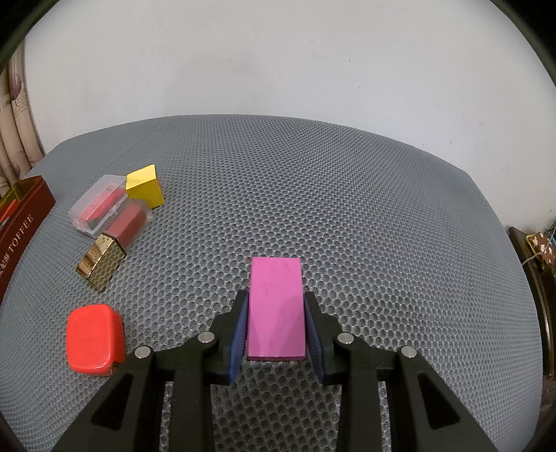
depth separation the pink block seen at 276,307 to the gold cube seen at 144,184 = 6.1 cm
additional distance the surface at 310,300 beyond the surface at 225,333 = 2.7 cm
depth at the gold patterned box seen at 101,266 = 13.0 cm
the surface at 243,418 camera depth = 8.9 cm
depth of the surface at 417,338 = 12.1 cm
sensor-to-surface at 410,333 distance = 12.3 cm
true distance the gold patterned box seen at 101,266 to the gold cube seen at 144,184 = 8.6 cm
